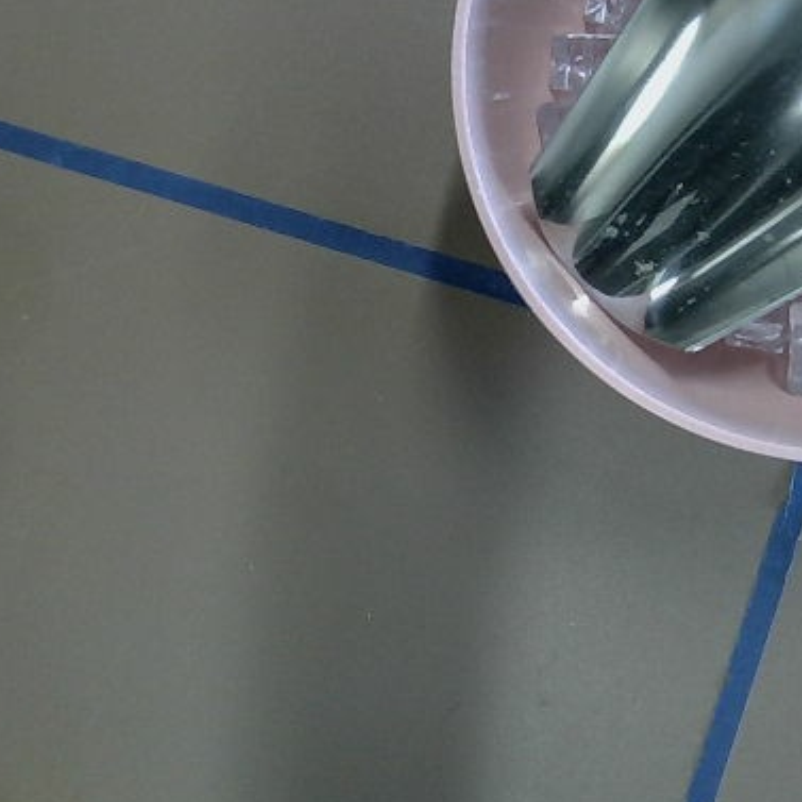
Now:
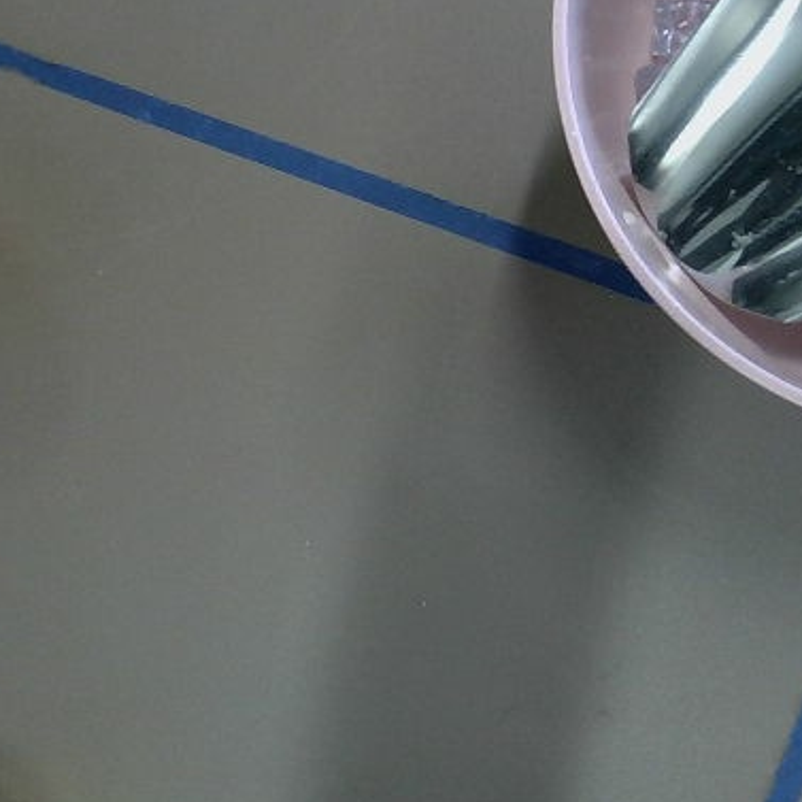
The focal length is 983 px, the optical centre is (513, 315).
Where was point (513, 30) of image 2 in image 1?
[418, 60]
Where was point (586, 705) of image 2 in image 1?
[527, 697]
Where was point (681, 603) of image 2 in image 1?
[610, 596]
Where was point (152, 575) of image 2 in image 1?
[101, 608]
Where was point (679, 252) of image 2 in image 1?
[589, 280]
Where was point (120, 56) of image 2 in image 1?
[25, 100]
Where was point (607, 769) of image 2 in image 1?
[550, 753]
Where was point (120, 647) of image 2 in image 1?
[75, 679]
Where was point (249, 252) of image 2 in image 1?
[173, 289]
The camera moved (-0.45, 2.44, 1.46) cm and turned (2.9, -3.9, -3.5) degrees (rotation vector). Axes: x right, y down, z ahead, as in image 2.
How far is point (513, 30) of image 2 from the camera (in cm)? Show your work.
In image 1: (418, 60)
Lens distortion: small
Corrected for the turn = (418, 60) rotated by (-2.9, 3.9, 3.5) degrees = (500, 110)
Disparity in y = 110 − 30 = 80 px
Pixels from centre = 110 − 315 = -205 px
Depth = (focal length × move down − pixels from centre × move ahead) ÷ disparity = (983 × 2.44 − (-205) × 1.46) ÷ 80 = (2398.52 − (-299.3)) ÷ 80 = 2697.82 ÷ 80 = 33.7 cm
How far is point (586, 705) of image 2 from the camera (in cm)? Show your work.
In image 1: (527, 697)
Lens distortion: small
Corrected for the turn = (527, 697) rotated by (-2.9, 3.9, 3.5) degrees = (570, 759)
Disparity in y = 759 − 705 = 54 px
Pixels from centre = 759 − 315 = 444 px
Depth = (focal length × move down − pixels from centre × move ahead) ÷ disparity = (983 × 2.44 − 444 × 1.46) ÷ 54 = (2398.52 − 648.24) ÷ 54 = 1750.28 ÷ 54 = 32.4 cm
